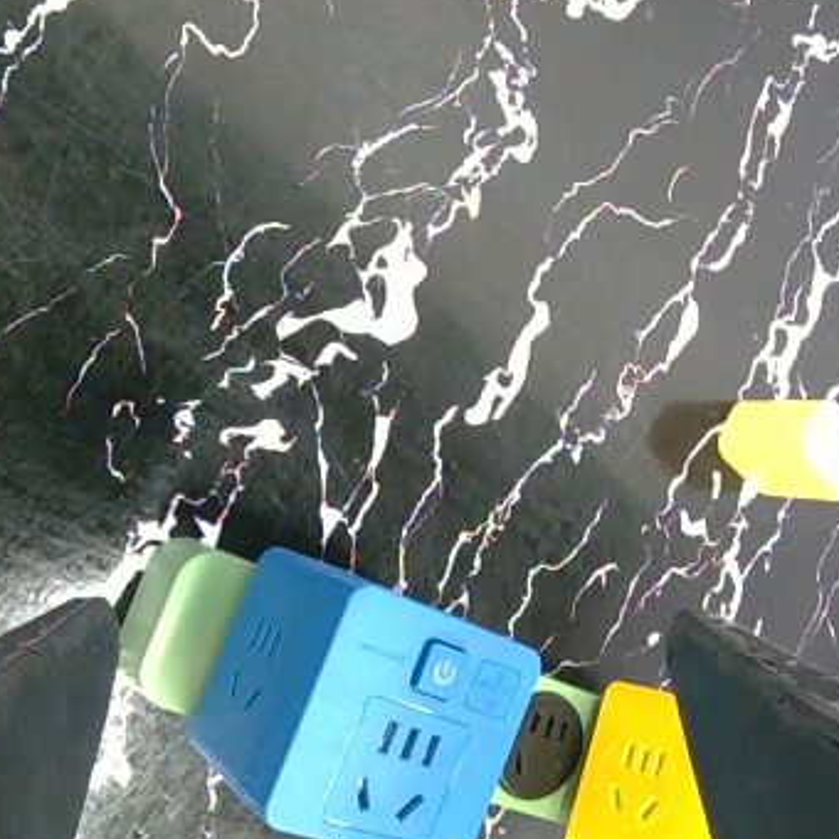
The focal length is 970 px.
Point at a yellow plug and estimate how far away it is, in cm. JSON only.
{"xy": [640, 825], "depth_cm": 30.7}
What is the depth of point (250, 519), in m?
0.298
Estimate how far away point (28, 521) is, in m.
0.266
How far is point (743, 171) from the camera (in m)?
0.385
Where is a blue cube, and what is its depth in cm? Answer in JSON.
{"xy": [361, 714], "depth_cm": 21.9}
